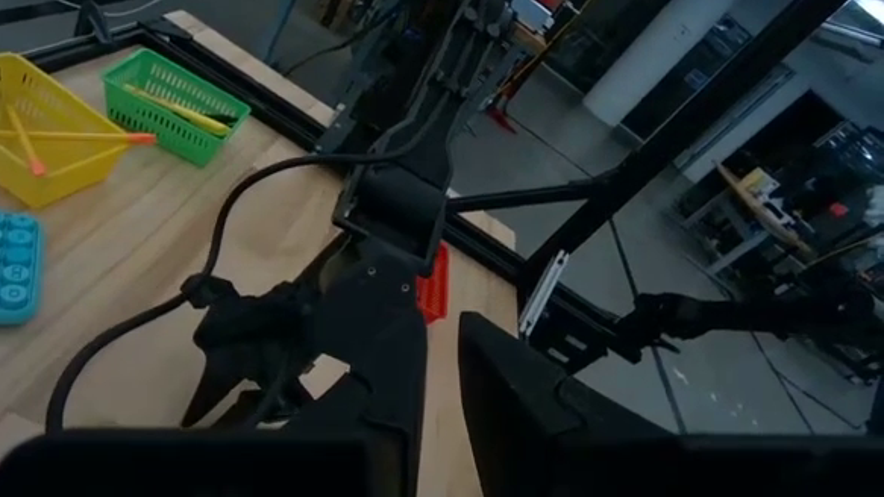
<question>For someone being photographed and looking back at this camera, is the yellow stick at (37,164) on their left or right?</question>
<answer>right</answer>
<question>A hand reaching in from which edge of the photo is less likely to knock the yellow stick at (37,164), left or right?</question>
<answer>right</answer>
